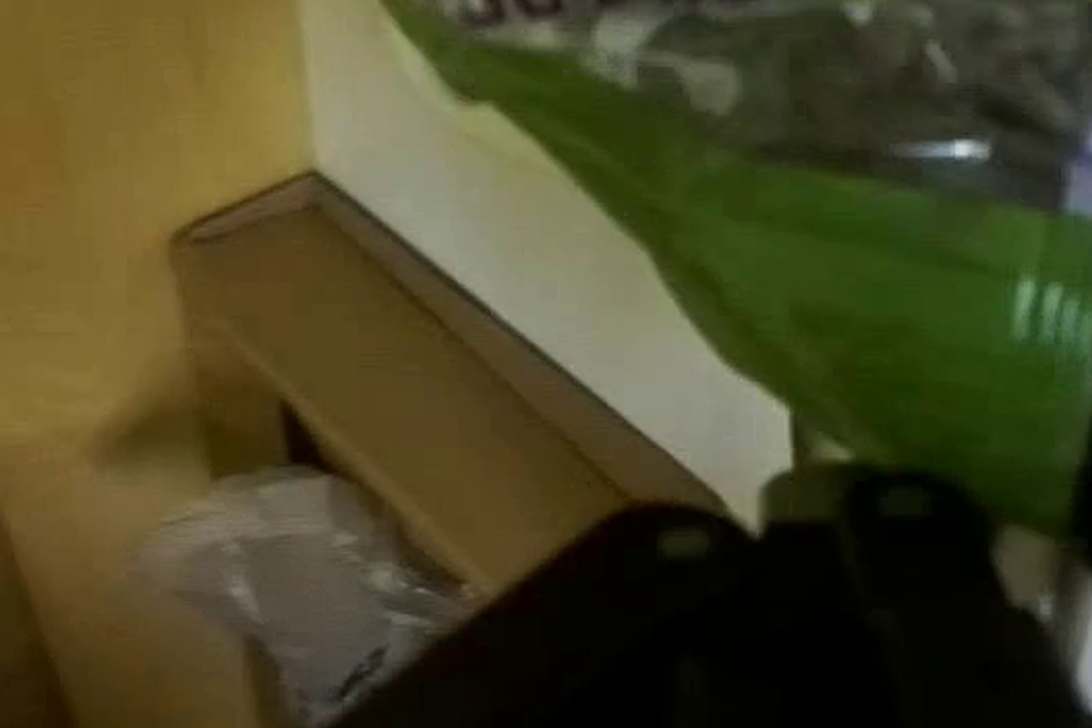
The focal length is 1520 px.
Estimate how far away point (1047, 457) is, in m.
0.135
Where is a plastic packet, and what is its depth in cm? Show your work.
Position in the image: (284, 563)
Edges: (245, 635), (374, 512)
Apparent span = sqrt((374 - 245)^2 + (635 - 512)^2) = 178 px
True span: about 4.1 cm
Distance from the camera = focal length * true span / apparent span = 1520 * 4.1 / 178 = 35.0 cm
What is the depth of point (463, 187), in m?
0.342
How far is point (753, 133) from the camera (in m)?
0.129
